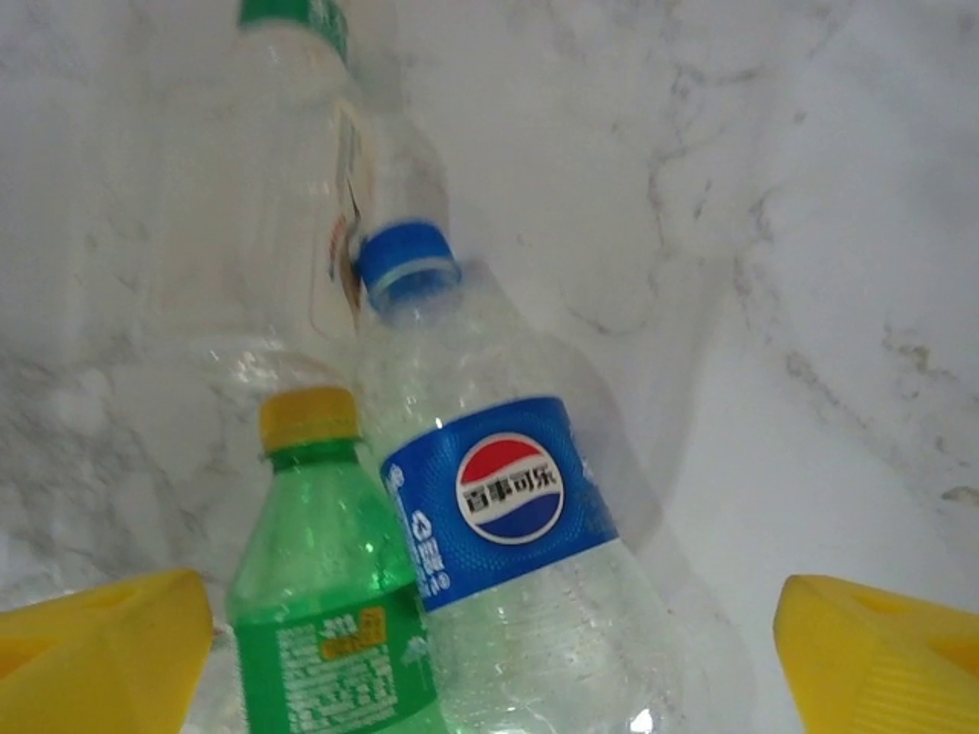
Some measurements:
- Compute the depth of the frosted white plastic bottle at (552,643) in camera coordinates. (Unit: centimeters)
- The camera is 15.9 centimeters from the frosted white plastic bottle at (552,643).
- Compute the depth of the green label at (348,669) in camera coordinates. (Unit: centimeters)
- The camera is 15.2 centimeters from the green label at (348,669).
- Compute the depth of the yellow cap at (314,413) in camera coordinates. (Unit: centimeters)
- The camera is 17.8 centimeters from the yellow cap at (314,413).
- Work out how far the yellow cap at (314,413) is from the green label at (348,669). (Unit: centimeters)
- Somewhere around 7.0 centimeters.
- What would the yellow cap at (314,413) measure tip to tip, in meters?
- That's around 0.027 meters.
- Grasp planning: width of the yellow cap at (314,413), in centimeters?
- Best guess: 1.6 centimeters.
